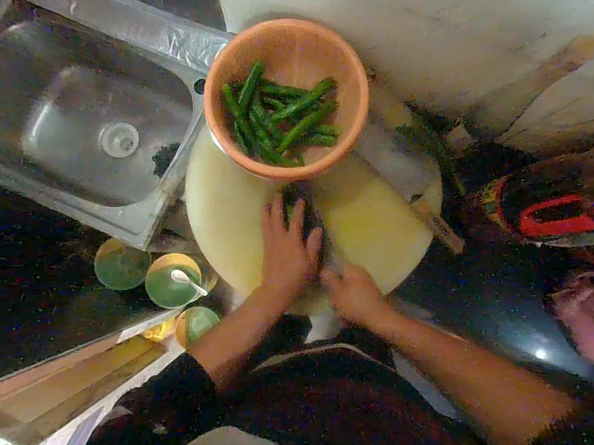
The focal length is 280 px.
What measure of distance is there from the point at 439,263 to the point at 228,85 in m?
0.47

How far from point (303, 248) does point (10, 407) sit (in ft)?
2.35

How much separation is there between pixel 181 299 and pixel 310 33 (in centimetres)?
100.9

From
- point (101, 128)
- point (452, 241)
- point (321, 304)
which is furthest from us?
point (101, 128)

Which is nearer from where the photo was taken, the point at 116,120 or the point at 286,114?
the point at 286,114

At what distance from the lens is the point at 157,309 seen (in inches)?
40.41

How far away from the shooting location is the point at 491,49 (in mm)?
415

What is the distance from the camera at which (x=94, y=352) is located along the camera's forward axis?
26.35 inches

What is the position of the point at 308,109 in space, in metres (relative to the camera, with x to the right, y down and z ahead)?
(0.020, -0.205, 0.497)

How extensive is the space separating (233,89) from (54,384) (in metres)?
0.82

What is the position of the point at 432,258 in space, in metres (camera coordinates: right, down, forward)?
(0.239, 0.064, 0.485)

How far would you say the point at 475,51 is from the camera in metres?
0.43

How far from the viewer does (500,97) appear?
0.43 meters

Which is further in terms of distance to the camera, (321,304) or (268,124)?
(268,124)

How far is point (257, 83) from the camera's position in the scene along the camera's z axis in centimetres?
47.7

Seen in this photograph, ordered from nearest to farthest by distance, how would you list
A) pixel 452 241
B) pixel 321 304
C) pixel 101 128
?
pixel 321 304
pixel 452 241
pixel 101 128

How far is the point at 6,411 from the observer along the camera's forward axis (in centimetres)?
57.3

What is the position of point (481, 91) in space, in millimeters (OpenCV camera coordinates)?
(299, -212, 446)

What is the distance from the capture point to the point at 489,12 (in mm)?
399

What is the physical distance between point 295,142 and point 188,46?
1.351 feet

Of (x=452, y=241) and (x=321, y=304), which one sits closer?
(x=321, y=304)

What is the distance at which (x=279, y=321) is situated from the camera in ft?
1.29

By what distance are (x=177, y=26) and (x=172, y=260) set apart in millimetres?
766
